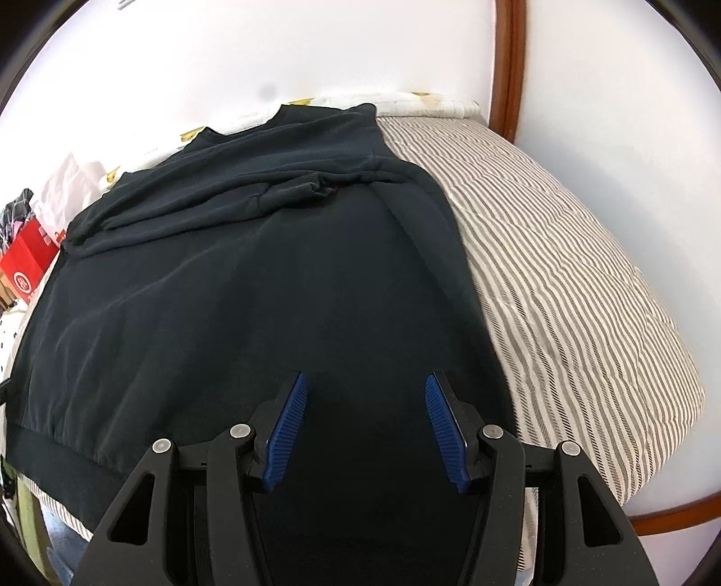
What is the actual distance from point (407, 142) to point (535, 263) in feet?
0.89

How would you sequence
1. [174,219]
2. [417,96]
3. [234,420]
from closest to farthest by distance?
[234,420], [174,219], [417,96]

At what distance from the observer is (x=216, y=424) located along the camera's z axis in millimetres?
109

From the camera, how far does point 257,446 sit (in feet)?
0.23

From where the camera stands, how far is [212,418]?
0.11 metres

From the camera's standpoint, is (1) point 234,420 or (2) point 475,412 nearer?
(2) point 475,412

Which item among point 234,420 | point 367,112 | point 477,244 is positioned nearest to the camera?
point 234,420

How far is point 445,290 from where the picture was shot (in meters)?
0.14

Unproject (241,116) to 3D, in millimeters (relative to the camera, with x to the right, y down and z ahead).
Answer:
(-251, -387, 428)

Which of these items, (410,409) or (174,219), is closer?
(410,409)

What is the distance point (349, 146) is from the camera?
0.27 metres

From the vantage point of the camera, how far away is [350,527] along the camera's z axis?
0.271 feet

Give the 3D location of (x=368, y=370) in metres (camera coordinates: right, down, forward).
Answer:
(0.002, 0.029, 0.125)

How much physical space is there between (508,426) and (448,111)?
576 millimetres

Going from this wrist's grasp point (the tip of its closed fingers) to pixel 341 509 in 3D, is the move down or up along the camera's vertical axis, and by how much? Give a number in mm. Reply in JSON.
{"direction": "down", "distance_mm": 42}

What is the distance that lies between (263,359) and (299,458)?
0.170 feet

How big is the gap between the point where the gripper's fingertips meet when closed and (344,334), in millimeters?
27

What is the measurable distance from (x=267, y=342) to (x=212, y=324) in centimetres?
3.9

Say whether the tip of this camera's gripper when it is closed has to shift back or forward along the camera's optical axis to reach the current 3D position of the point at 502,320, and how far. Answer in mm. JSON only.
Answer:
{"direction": "forward", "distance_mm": 22}

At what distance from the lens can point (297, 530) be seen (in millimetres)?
81

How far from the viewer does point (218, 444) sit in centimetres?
6.6

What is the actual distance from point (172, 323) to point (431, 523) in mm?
174

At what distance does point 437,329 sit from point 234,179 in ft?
0.77

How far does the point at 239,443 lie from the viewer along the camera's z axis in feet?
0.22

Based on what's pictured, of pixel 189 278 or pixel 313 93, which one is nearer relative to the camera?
pixel 189 278

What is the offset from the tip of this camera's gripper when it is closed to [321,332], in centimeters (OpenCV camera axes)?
(-2.3, -2.4, 0.9)

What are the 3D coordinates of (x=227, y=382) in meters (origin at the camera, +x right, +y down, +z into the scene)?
(-0.068, 0.037, 0.122)
